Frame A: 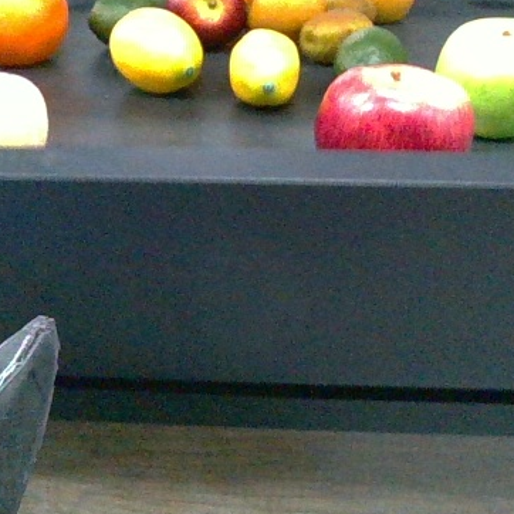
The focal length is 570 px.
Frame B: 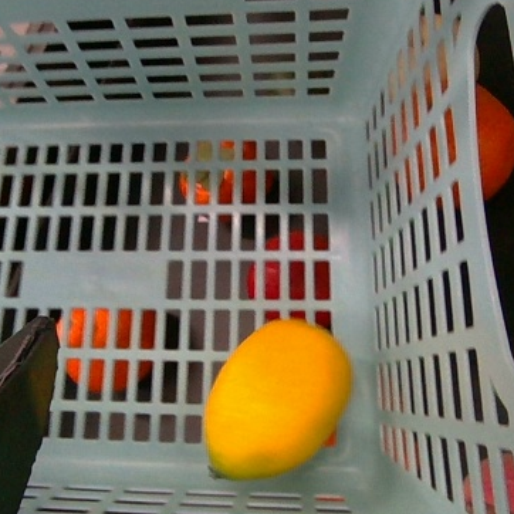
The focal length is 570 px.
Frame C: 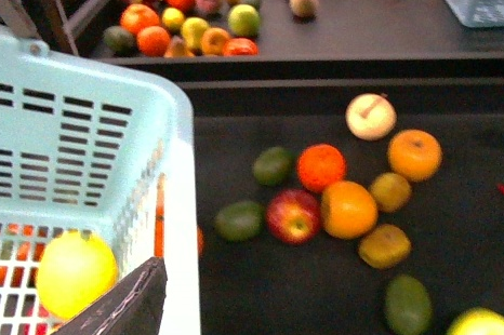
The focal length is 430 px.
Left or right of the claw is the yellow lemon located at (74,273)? left
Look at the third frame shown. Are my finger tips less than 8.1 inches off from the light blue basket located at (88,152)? no
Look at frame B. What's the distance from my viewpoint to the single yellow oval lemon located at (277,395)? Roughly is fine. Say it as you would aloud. ten inches
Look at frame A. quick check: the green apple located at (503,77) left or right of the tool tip right
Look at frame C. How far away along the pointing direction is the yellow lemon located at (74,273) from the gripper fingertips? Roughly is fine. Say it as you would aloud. eight inches
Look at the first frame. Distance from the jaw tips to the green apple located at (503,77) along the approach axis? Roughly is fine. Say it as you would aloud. eleven inches
